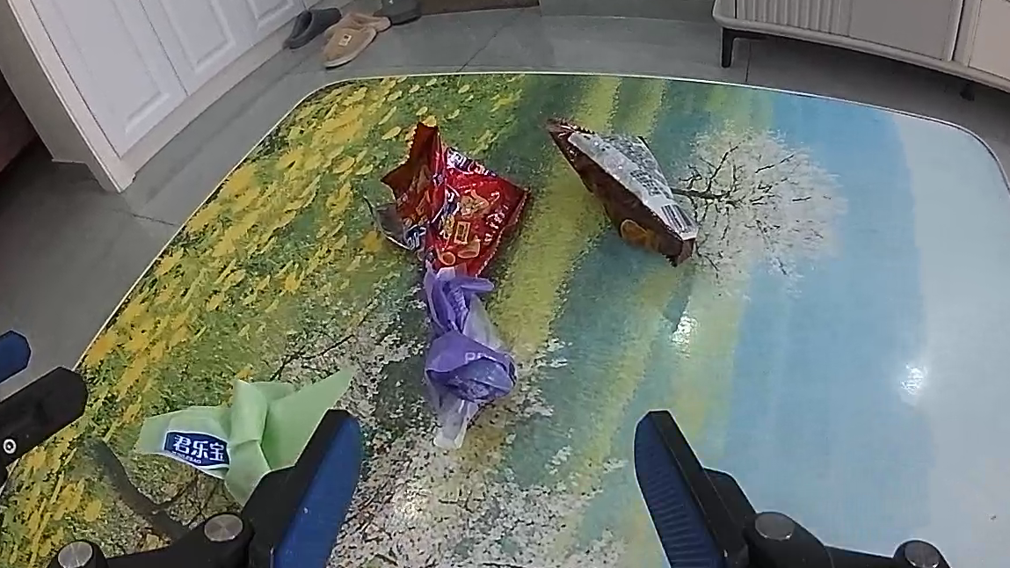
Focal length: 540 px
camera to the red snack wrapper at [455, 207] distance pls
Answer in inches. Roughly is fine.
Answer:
11 in
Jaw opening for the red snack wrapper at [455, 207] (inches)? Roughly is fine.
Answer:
3 in
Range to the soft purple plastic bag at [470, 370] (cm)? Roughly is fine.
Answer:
20 cm
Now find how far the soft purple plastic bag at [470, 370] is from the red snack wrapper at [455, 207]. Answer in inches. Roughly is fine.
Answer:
4 in
